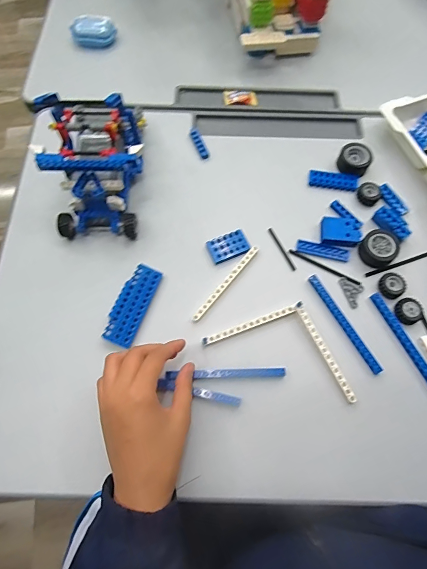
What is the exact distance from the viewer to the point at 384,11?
622 mm

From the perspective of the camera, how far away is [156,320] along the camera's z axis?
1.341ft

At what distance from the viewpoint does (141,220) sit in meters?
0.465

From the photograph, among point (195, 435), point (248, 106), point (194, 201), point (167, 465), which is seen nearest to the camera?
point (167, 465)

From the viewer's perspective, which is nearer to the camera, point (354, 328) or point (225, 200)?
point (354, 328)

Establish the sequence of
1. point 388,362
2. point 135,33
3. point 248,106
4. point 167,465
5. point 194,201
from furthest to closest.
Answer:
point 135,33 → point 248,106 → point 194,201 → point 388,362 → point 167,465

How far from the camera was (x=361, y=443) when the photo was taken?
38.2cm

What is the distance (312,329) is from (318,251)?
0.103 metres

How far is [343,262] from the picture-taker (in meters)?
0.447

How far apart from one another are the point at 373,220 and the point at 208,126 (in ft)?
0.850

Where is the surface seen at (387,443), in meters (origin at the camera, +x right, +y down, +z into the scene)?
(0.180, 0.165, 0.381)

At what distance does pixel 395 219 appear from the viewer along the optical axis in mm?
445

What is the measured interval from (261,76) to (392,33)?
246mm

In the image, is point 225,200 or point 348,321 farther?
point 225,200

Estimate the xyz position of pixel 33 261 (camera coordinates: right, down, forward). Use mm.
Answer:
(-211, -27, 433)

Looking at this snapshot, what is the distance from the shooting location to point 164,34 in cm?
60.0

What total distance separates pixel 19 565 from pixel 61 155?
93.4 cm

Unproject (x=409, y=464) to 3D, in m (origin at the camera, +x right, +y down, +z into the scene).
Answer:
(0.197, 0.182, 0.372)

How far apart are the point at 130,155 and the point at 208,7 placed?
38.8 centimetres

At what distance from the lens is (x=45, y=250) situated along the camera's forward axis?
438 millimetres

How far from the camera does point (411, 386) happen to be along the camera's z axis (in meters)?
0.396

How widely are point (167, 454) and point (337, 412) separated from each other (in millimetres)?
190

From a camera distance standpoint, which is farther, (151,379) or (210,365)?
(210,365)
